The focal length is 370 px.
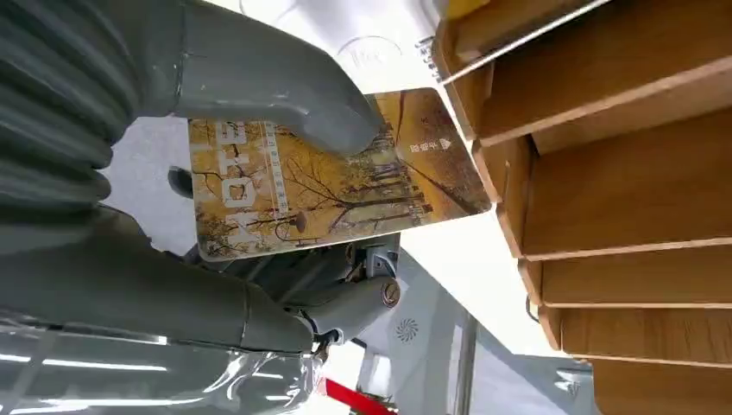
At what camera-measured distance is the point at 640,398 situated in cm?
15.5

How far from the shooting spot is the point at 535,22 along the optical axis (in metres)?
0.103

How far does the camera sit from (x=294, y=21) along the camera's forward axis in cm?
16.8

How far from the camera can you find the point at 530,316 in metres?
0.441

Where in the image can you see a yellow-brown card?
(328, 177)

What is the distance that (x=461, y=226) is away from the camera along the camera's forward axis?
31.7cm

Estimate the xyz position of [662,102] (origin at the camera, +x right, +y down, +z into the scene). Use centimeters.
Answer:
(10.8, -3.9, 13.5)

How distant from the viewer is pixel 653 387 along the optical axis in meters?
0.155

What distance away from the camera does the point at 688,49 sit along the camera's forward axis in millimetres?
95

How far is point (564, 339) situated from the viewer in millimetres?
160
